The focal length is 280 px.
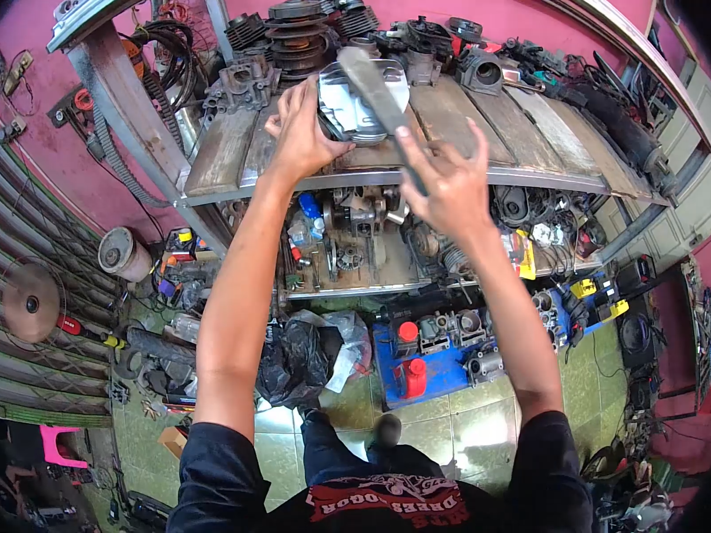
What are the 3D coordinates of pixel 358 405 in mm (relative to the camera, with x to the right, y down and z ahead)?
(22, 666, 1193)

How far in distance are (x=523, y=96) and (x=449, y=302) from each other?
3.323 feet

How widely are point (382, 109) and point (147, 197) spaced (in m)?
0.387

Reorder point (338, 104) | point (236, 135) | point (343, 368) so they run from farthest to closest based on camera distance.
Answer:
point (343, 368), point (236, 135), point (338, 104)

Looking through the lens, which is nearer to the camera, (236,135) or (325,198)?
(236,135)

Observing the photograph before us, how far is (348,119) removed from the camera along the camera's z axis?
1.054 ft

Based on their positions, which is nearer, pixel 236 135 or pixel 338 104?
pixel 338 104

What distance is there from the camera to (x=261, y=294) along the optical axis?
311 millimetres

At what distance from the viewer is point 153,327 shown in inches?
52.18

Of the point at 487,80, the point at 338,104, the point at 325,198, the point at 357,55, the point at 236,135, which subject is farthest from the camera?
the point at 325,198

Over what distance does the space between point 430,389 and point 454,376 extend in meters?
0.092

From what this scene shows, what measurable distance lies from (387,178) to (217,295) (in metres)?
0.315

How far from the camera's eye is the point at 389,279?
3.122 ft

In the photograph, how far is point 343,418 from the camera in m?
1.192

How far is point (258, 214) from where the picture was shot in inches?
12.19

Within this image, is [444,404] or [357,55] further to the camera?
[444,404]

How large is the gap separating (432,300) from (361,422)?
2.285ft

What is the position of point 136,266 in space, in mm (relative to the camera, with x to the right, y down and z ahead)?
(-1362, -3, 1314)

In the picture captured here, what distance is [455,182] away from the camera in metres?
0.266

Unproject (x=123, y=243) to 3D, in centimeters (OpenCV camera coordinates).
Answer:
(-138.9, -14.5, 121.1)

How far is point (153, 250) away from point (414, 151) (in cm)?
191.8

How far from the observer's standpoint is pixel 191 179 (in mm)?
394

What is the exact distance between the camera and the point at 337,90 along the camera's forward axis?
30.7 cm
